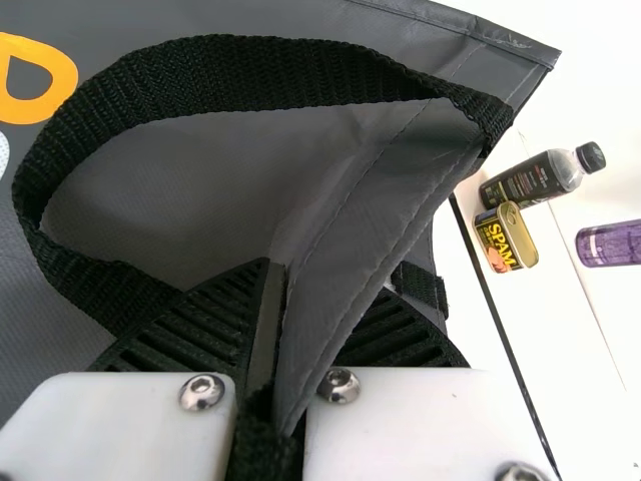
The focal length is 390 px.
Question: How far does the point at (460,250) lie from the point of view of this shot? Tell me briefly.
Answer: I'd say 55.4 centimeters.

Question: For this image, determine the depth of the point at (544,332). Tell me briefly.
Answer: 61.1 centimeters from the camera.

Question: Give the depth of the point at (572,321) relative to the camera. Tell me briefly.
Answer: It's about 67.3 centimeters away.

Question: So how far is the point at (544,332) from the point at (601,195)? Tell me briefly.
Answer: 28.4 centimeters or so.

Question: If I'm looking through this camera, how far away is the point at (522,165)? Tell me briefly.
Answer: The camera is 57.3 centimeters from the point at (522,165).

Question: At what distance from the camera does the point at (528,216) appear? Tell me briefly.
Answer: That's 69.6 centimeters.

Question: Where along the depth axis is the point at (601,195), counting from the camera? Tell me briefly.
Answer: 69.7 centimeters or so.

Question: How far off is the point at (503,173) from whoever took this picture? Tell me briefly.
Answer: Roughly 60.2 centimeters.

